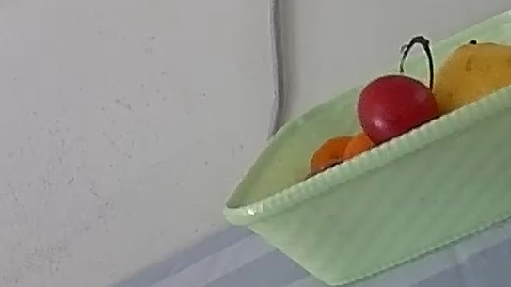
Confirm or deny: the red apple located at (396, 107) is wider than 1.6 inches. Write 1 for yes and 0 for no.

0

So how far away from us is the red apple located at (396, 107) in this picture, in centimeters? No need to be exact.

Looks like 25 centimeters.

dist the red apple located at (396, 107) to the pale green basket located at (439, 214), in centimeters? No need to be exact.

About 5 centimeters apart.

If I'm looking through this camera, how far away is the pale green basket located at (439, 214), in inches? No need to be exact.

That's 11 inches.

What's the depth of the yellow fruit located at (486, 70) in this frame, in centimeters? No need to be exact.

Close to 26 centimeters.

